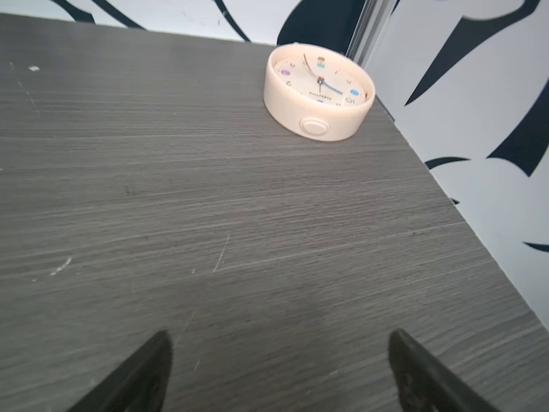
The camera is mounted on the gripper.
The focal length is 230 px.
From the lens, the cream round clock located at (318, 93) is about 23.8 centimetres away.
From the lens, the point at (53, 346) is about 12.0 centimetres away.
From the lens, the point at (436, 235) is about 20.4 centimetres away.
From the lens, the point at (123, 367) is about 7.6 centimetres away.
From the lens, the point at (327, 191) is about 21.0 centimetres away.
